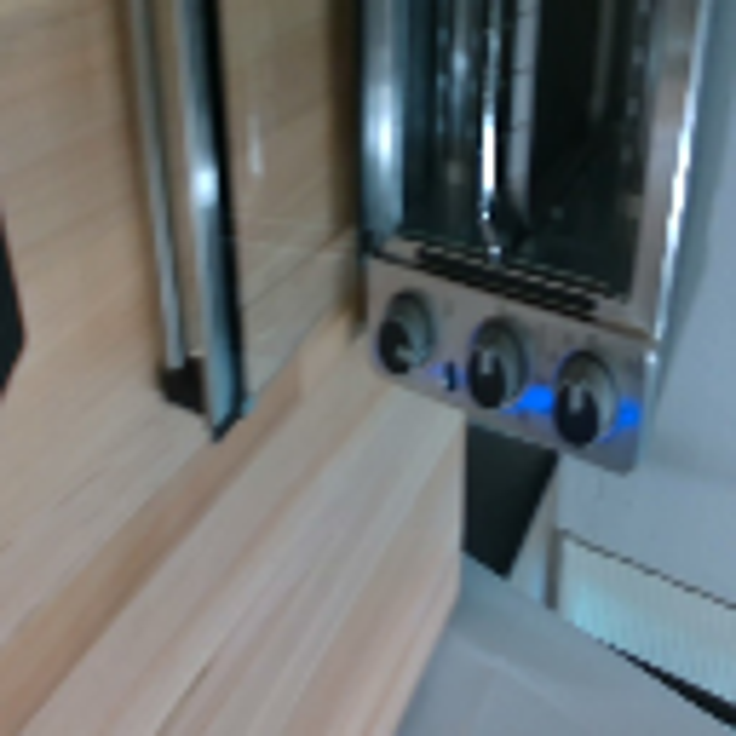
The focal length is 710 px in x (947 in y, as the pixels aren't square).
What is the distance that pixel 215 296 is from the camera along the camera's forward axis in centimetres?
33.6

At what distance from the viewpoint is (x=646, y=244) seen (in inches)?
15.70

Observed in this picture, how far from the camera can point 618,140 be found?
60.2 cm

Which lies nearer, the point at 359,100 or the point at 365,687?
the point at 359,100

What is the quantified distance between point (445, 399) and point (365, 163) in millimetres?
131

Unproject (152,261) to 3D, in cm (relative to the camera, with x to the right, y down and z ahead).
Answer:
(-10.4, -3.7, 34.1)

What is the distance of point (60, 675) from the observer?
1.113 feet

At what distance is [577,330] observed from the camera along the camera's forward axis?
0.42 metres

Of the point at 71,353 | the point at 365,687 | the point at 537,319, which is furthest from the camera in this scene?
the point at 365,687

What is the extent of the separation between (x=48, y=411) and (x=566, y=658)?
711 mm

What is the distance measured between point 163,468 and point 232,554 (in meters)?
0.08

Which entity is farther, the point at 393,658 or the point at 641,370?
the point at 393,658

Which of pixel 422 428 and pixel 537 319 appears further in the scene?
pixel 422 428

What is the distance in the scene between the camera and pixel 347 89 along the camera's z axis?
462 millimetres

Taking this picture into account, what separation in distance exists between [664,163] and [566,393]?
0.355 ft

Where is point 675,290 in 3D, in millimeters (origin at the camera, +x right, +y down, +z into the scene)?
(180, -33, 421)

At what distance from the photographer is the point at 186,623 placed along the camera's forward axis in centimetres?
41.4

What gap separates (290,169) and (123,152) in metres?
0.13

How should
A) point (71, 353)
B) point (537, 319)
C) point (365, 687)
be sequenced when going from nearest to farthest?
point (71, 353)
point (537, 319)
point (365, 687)

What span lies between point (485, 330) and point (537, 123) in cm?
10.6

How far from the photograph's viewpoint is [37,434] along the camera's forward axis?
1.009 feet

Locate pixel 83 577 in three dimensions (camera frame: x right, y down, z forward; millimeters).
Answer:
(-136, 76, 342)

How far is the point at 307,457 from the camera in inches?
19.67
